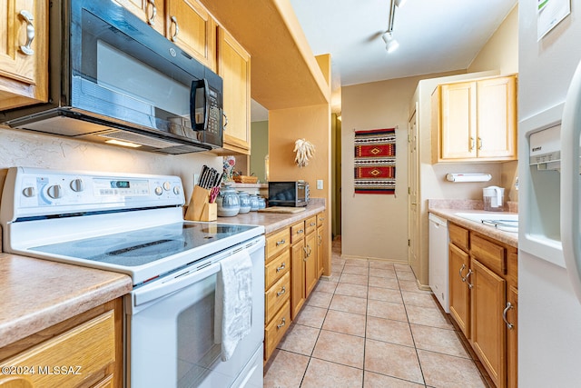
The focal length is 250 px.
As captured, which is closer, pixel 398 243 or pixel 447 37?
pixel 447 37

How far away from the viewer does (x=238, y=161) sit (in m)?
6.17

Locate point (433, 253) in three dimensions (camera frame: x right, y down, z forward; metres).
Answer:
(1.38, 0.57, 2.39)

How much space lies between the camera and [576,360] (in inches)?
25.1

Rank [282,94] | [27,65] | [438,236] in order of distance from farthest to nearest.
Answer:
[282,94], [438,236], [27,65]

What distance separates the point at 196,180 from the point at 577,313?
179 centimetres

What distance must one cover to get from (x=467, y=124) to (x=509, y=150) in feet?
1.31

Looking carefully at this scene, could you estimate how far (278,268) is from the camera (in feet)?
4.97

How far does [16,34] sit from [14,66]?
93mm

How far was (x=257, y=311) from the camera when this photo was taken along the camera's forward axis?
121cm

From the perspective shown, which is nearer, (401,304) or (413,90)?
(401,304)

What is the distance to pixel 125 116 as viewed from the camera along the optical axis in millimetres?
878

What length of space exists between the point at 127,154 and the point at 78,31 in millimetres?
624

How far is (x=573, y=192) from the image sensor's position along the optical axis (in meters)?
0.51

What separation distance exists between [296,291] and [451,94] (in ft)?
7.54

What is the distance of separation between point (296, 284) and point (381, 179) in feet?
7.86

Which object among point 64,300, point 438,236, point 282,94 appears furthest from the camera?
point 282,94

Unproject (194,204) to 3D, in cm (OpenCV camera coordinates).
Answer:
(-59, 7, 151)

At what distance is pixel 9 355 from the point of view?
1.30 feet

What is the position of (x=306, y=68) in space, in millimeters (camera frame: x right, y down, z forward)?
(131, -1034, 2041)

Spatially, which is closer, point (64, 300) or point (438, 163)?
point (64, 300)

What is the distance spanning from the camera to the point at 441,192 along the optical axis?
262cm

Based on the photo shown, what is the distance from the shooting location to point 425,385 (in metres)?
1.36
